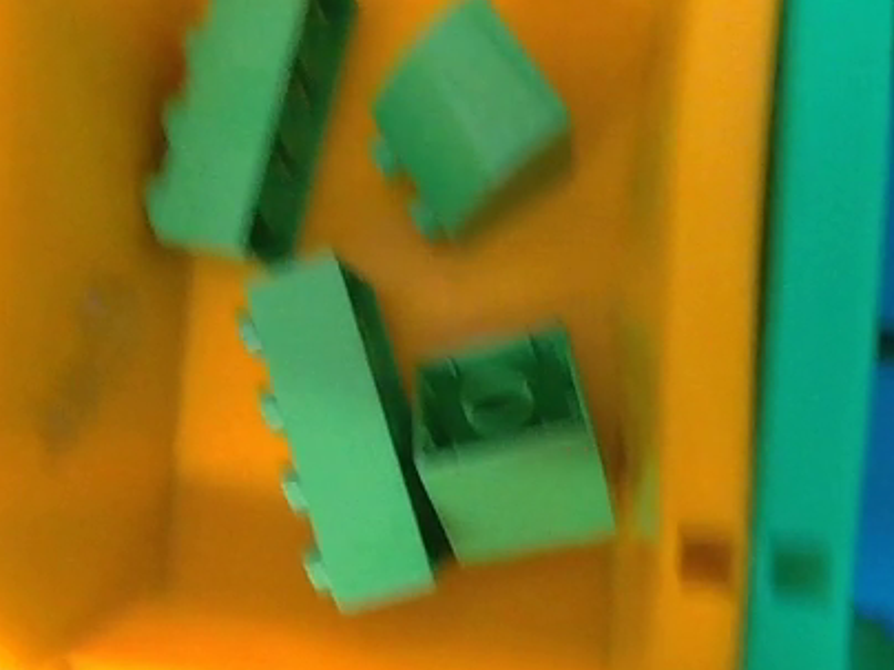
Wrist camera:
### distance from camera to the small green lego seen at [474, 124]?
15.9 cm

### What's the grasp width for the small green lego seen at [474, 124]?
3.7 cm

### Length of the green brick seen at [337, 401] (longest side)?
6.4 cm

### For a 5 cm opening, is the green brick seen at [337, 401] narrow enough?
yes

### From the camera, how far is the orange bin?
17.1 cm

